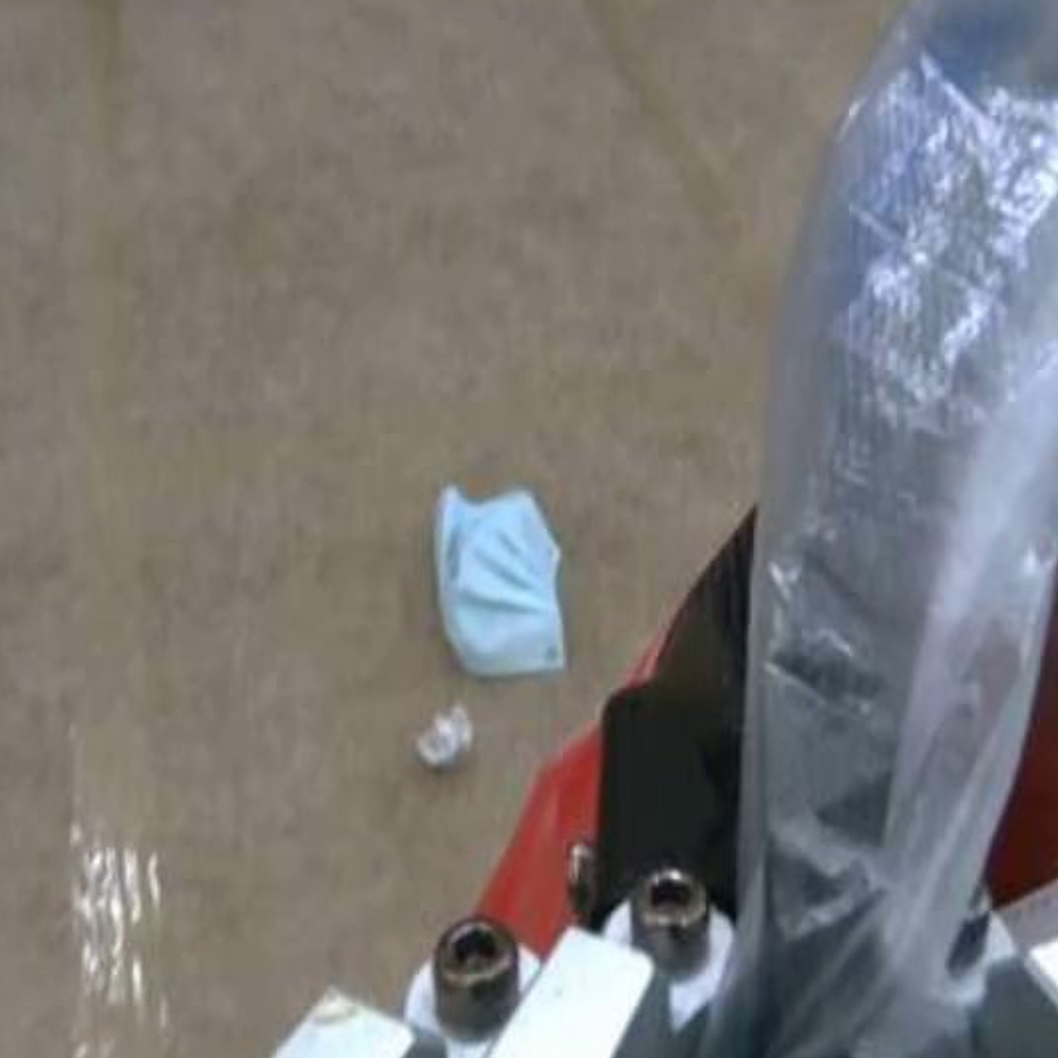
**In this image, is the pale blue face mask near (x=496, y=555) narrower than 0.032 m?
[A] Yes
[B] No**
[B]

